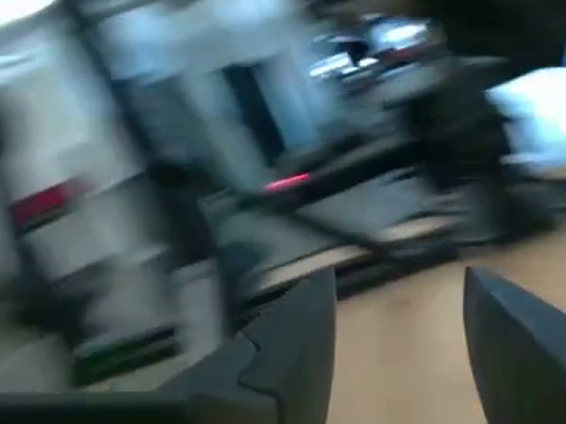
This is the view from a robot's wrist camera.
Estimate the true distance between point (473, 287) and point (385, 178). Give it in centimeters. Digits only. 95.5
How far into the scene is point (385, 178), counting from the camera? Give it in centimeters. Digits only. 102.9
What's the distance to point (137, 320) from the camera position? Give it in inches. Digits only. 29.9
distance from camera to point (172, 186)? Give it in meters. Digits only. 0.594
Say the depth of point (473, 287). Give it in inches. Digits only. 3.7
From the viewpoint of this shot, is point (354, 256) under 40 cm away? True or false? False
